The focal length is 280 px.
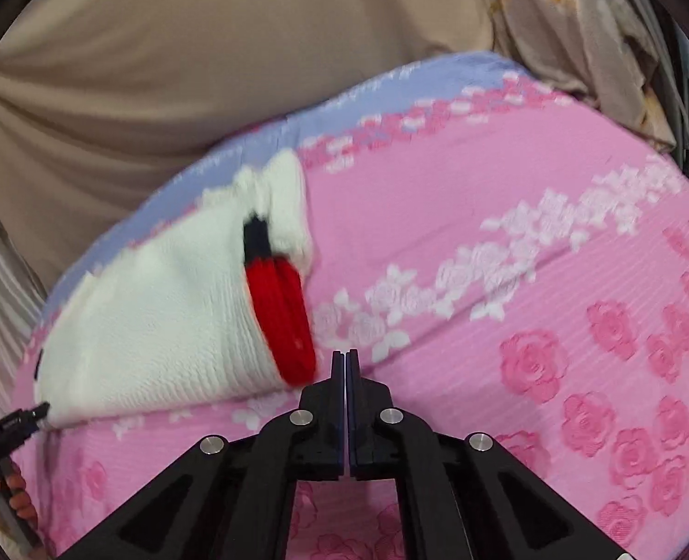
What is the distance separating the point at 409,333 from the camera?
0.148 meters

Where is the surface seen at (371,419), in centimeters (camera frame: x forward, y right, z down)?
(8.0, 0.8, 4.2)

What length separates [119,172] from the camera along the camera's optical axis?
551 mm

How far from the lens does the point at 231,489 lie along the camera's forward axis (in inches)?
2.22

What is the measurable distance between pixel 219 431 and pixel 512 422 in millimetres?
154

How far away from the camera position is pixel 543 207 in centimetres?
17.2

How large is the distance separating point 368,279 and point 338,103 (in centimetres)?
43.8

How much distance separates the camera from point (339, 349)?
0.156 metres

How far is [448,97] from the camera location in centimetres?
36.7

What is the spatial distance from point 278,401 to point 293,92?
24.44 inches

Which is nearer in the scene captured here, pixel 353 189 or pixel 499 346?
pixel 499 346

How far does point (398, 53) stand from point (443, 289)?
608mm

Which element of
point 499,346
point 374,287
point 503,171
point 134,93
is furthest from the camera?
point 134,93

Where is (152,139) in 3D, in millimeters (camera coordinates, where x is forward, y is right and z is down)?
(518, -457, -345)

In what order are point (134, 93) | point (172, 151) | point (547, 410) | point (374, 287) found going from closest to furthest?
point (547, 410) < point (374, 287) < point (134, 93) < point (172, 151)

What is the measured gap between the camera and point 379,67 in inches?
20.12

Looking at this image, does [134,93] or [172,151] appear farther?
[172,151]

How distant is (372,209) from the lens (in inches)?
9.22

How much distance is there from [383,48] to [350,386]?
67.1 centimetres

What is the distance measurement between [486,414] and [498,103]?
0.418 metres

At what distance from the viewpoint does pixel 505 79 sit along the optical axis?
1.173ft

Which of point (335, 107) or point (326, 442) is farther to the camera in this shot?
point (335, 107)

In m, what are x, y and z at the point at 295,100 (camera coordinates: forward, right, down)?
(0.546, -0.107, -0.402)
